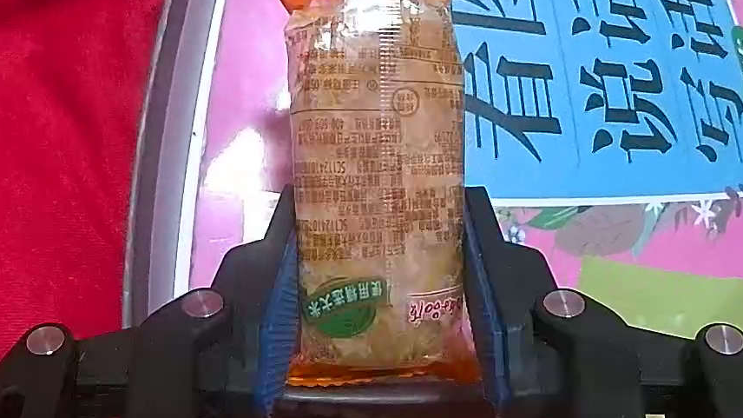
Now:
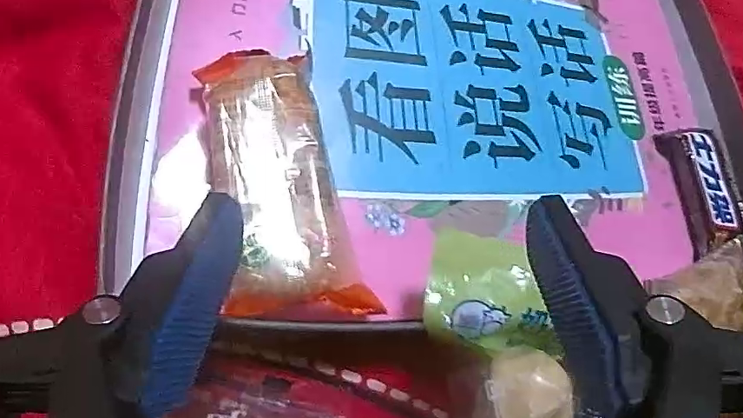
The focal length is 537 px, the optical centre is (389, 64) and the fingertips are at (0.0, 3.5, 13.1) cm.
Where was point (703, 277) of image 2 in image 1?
out of view
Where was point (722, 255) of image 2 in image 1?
out of view
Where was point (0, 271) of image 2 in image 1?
[3, 302]
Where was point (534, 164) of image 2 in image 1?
[670, 158]
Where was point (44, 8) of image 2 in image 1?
out of view
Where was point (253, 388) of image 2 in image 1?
out of view
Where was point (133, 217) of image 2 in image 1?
[174, 237]
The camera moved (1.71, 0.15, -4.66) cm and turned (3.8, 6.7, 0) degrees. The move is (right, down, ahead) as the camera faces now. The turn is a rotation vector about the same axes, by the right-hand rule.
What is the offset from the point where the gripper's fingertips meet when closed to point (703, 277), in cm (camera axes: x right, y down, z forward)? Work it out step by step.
Same point in image 1: out of view, so can't triangulate
Depth by eye ≈ 16.2 cm
Right of the camera ≈ 11.6 cm
Down from the camera ≈ 7.9 cm
Offset = (right, down, depth) - fingertips = (11.6, 7.9, 16.2) - (0.0, 3.5, 13.1) = (11.6, 4.4, 3.1) cm
Between the fingers? no
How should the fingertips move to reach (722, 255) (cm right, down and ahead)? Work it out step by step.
Same point in image 1: out of view, so can't triangulate
Depth by eye ≈ 17.1 cm
Right of the camera ≈ 13.0 cm
Down from the camera ≈ 7.5 cm
Offset = (right, down, depth) - fingertips = (13.0, 7.5, 17.1) - (0.0, 3.5, 13.1) = (13.0, 4.0, 4.0) cm
Between the fingers? no
